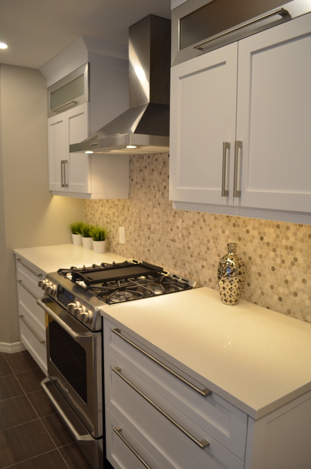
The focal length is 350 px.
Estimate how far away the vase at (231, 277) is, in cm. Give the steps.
Edges: (231, 243), (231, 304)
Actual span ≈ 30.1 cm
Span in pixels = 304 - 243 = 61 px
Distance = focal length * actual span / span in pixels = 350 * 30.1 / 61 = 172.7 cm
